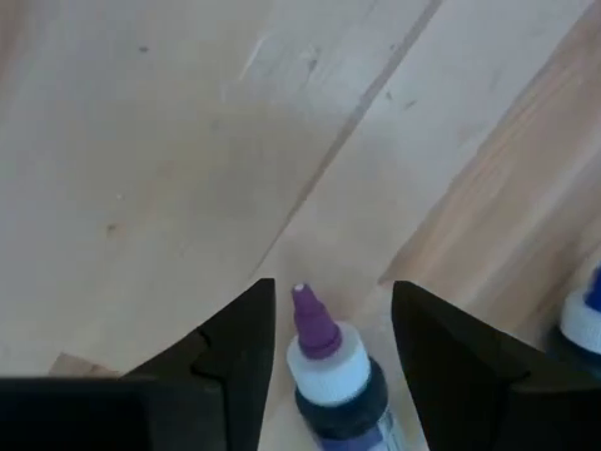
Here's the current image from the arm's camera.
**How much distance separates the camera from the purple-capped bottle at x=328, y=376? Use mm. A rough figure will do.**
135 millimeters

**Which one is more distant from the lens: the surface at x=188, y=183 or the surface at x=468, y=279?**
the surface at x=468, y=279

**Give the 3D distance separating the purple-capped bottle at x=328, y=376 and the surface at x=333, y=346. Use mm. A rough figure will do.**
10 millimeters

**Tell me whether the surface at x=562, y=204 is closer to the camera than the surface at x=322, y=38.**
no

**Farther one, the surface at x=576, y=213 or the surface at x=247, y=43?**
the surface at x=576, y=213

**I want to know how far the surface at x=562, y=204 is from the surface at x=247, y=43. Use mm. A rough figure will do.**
138 millimeters

